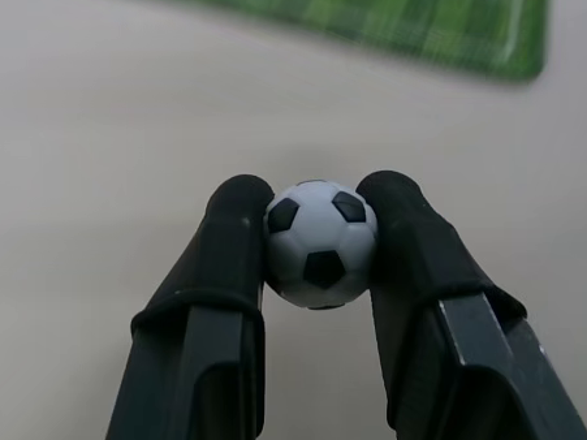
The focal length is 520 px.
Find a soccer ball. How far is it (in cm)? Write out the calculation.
Position in the image: (319, 242)
Endpoints: (318, 180), (326, 307)
Size in pixels = √((326 - 318)² + (307 - 180)²) = 127 px
True size ≈ 2.1 cm
Distance = focal length · true size / size in pixels = 520 · 2.1 / 127 = 8.6 cm
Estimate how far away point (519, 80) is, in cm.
18.3
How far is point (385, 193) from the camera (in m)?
0.085
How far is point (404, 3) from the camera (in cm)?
21.9
